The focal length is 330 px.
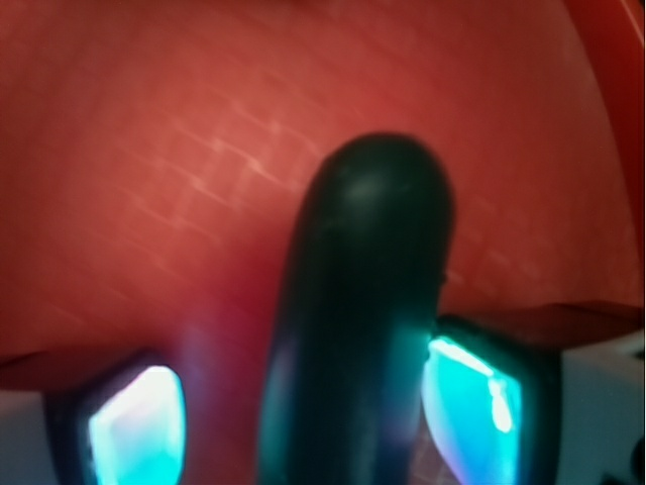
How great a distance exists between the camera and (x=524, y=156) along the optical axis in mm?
90

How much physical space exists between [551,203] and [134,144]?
11.3 centimetres

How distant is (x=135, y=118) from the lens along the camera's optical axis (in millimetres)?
79

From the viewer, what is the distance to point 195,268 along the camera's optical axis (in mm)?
82

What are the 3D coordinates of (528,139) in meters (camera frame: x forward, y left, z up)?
(0.090, -0.063, 0.030)

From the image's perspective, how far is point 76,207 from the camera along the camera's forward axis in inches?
3.07

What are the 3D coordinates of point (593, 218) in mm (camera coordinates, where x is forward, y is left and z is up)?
(91, -84, 8)

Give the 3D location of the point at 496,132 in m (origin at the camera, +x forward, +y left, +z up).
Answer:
(0.090, -0.053, 0.032)

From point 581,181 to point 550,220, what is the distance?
15 millimetres

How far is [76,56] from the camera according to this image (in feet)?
0.249

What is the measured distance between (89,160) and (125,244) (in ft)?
0.073

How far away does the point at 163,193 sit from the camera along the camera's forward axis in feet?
0.264

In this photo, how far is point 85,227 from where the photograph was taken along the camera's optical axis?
7.8cm

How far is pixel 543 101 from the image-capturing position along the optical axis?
89mm

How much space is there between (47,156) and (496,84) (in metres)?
0.119

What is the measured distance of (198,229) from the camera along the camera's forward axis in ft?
0.269

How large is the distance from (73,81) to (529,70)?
122 mm
